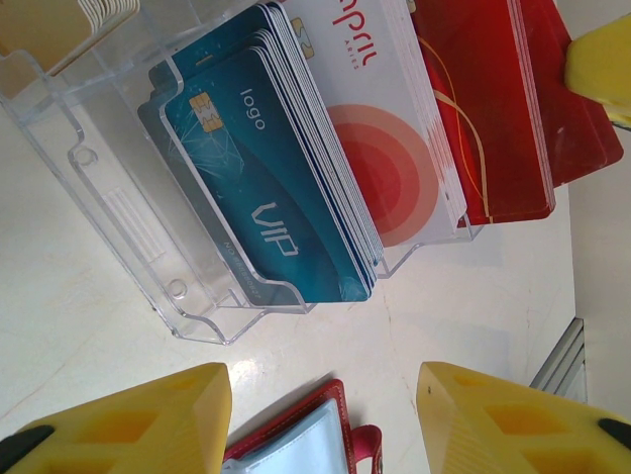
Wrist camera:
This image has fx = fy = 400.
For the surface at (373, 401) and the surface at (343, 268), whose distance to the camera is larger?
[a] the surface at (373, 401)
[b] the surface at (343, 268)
[a]
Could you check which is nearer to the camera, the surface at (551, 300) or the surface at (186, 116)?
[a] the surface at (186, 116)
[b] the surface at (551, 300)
[a]
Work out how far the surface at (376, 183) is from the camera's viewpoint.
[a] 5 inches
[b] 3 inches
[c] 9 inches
[a]
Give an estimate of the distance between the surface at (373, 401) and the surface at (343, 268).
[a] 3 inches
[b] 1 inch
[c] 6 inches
[c]
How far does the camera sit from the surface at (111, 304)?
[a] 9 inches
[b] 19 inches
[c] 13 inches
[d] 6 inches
[d]
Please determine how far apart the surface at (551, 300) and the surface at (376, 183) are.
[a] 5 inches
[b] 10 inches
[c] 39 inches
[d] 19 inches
[d]
